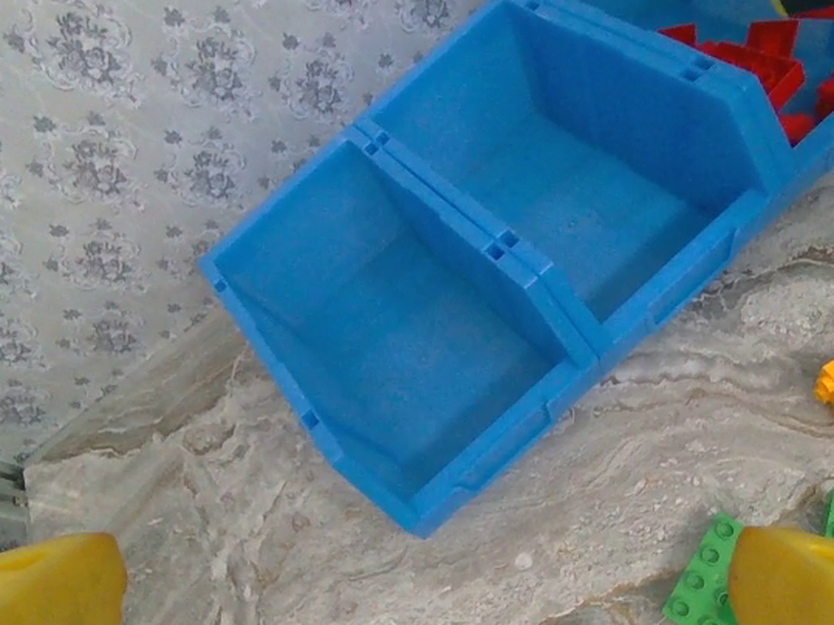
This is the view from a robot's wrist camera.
Question: Between saying the green brick seen at (709, 582) is on the photo's right and saying it is on the photo's left, which is the mistake, the first or the second?
a) the second
b) the first
Answer: a) the second

Question: As the camera sees it, are both 'the gripper isn't right of the green brick seen at (709, 582)' and 'the green brick seen at (709, 582) isn't left of the gripper' true?
a) yes
b) no
Answer: a) yes

